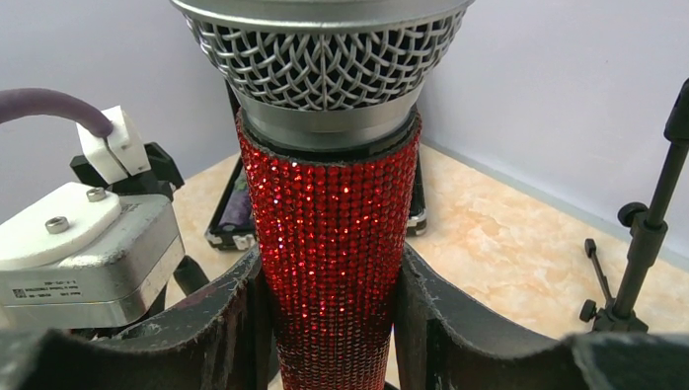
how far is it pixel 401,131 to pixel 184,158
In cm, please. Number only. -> 79.4
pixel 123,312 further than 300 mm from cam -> no
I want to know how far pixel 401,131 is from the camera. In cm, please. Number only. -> 8.1
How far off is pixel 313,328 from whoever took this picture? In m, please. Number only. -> 0.105
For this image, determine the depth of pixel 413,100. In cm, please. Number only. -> 7.6
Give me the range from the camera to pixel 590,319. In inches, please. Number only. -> 15.7
